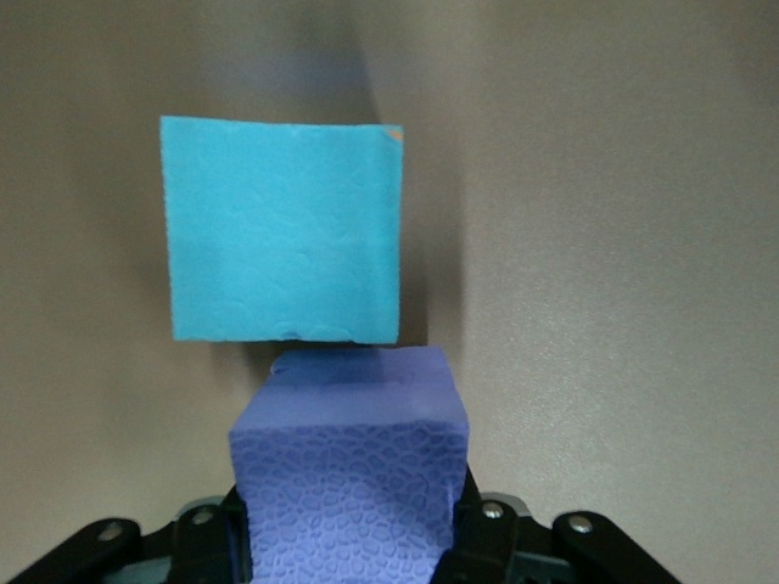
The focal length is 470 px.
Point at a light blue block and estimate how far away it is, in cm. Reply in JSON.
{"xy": [282, 212], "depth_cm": 12.5}
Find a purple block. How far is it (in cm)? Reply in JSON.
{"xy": [349, 443], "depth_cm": 11.6}
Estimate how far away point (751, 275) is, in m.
0.18
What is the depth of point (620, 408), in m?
0.19
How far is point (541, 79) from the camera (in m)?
0.17
